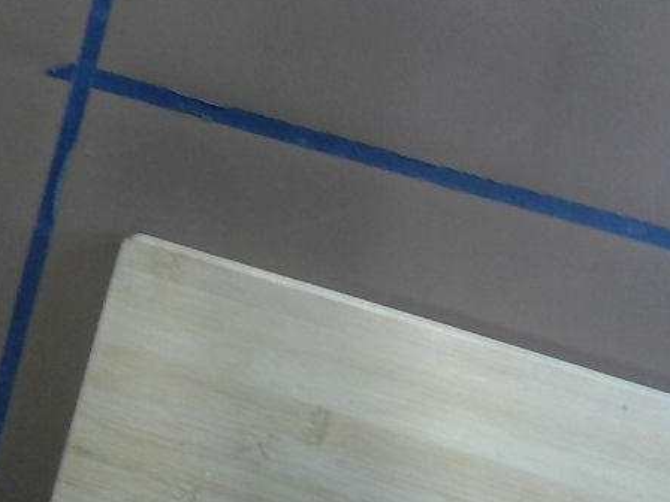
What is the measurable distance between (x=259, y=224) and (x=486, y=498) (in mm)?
175

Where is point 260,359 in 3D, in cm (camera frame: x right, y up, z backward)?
(-3.6, -5.3, -34.1)

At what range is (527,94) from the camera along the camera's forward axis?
328mm

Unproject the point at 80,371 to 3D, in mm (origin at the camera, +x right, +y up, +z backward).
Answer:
(-129, -61, -363)

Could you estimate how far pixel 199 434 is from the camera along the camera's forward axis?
0.35 meters

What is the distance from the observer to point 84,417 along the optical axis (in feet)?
1.16

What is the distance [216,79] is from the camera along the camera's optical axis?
1.119ft

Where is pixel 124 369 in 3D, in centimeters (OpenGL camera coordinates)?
(-10.3, -5.8, -34.8)

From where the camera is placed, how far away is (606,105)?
32.5 cm

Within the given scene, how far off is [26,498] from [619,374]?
0.31m

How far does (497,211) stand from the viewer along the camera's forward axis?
335mm

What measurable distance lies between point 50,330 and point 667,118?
12.78 inches

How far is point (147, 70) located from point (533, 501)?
0.929 feet

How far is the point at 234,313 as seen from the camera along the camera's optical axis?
340 mm

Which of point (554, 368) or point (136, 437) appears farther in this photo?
point (136, 437)

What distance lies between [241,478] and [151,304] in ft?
0.32

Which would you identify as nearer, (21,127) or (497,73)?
(497,73)

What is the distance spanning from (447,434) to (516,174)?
0.13 meters

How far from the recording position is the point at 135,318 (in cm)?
34.4

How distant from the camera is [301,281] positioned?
13.48 inches
